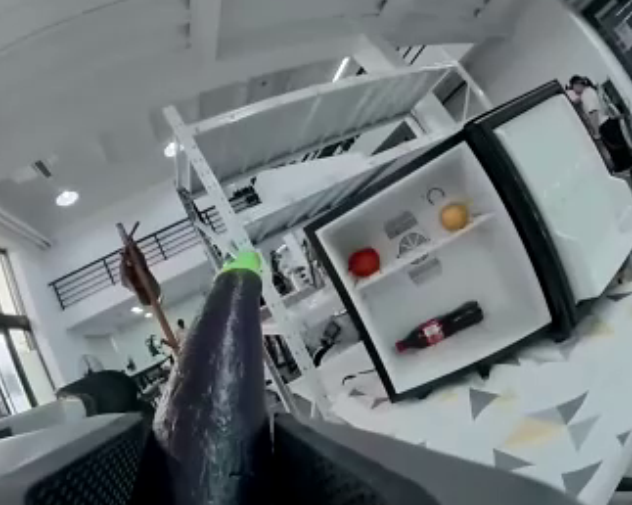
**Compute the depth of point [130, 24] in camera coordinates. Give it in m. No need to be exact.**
It's about 1.2m away.

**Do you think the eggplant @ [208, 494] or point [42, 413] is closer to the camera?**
The eggplant @ [208, 494], it seems.

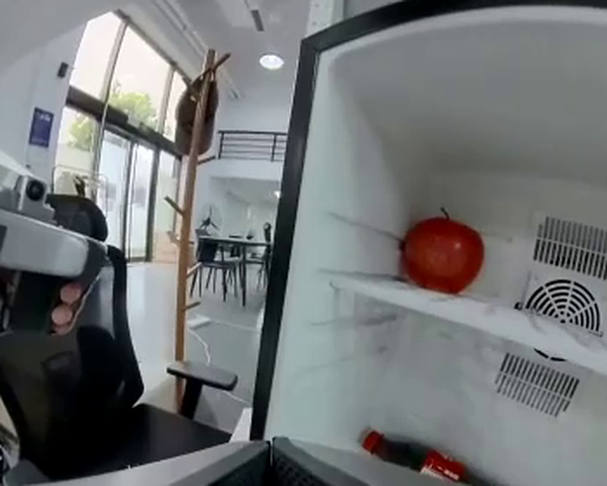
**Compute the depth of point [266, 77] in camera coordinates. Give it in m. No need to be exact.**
It's about 5.4m away.

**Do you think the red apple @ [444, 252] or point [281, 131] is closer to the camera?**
The red apple @ [444, 252], it seems.

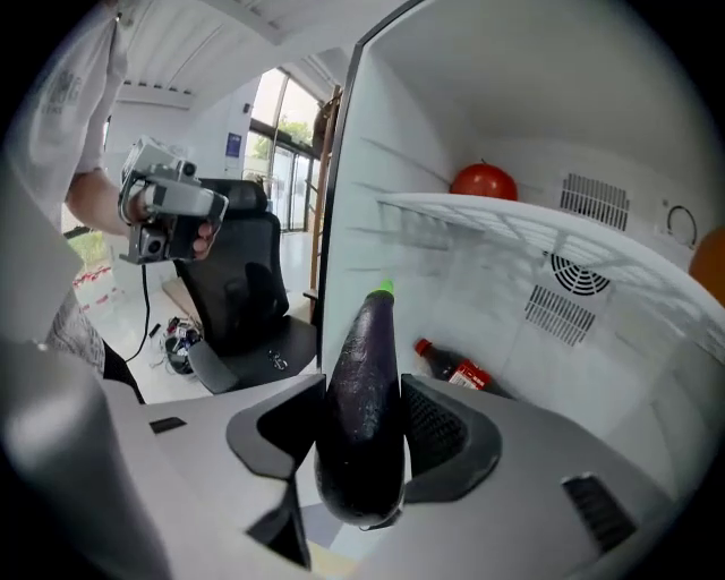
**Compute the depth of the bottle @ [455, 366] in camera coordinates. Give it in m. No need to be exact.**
It's about 0.2m away.

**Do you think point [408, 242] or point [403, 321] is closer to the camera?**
Point [408, 242], it seems.

